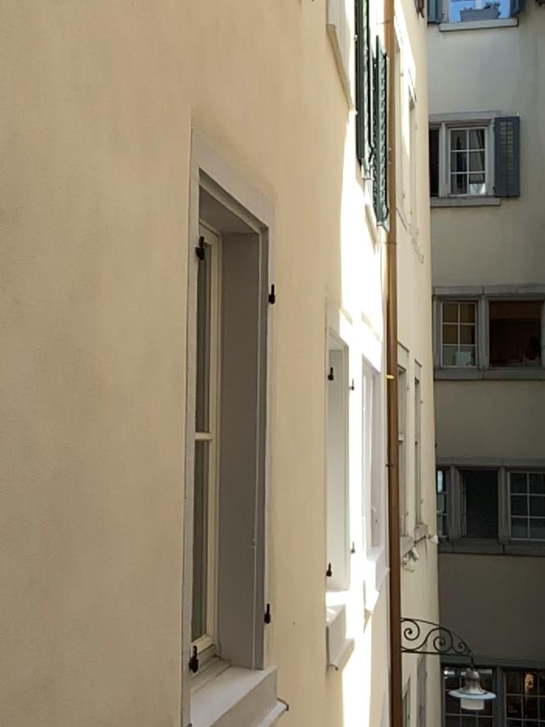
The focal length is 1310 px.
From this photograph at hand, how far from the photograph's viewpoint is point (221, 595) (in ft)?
15.1

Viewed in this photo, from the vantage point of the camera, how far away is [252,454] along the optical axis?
15.8ft

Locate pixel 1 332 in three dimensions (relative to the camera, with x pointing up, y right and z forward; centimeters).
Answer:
(5, -46, 220)

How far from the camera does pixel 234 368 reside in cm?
469

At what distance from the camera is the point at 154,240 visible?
10.3 feet

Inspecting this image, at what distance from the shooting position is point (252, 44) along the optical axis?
428 cm

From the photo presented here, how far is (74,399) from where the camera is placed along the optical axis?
8.52ft

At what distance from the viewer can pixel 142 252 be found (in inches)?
120

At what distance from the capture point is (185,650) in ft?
12.8

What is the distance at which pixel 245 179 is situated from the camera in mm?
4351
